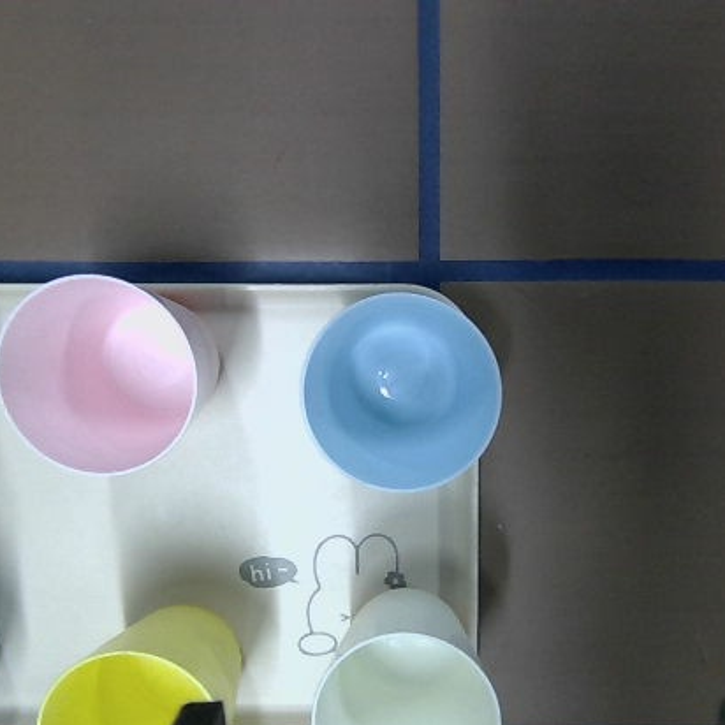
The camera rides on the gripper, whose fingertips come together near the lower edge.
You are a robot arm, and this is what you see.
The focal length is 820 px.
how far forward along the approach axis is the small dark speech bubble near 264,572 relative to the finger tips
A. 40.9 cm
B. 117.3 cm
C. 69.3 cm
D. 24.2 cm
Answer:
D.
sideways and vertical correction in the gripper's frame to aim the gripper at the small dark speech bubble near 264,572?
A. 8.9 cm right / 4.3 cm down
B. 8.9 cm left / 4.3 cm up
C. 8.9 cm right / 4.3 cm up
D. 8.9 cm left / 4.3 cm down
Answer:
D.
